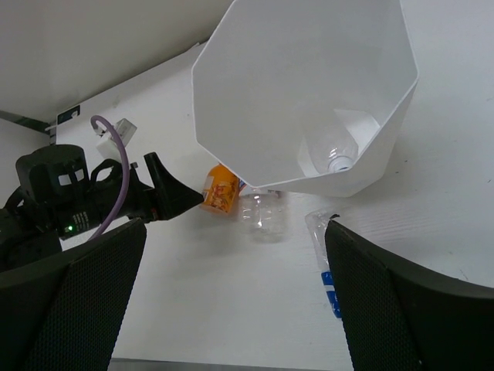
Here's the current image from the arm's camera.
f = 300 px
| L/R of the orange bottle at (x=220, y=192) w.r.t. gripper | left |
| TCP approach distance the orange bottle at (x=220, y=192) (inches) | 11 |
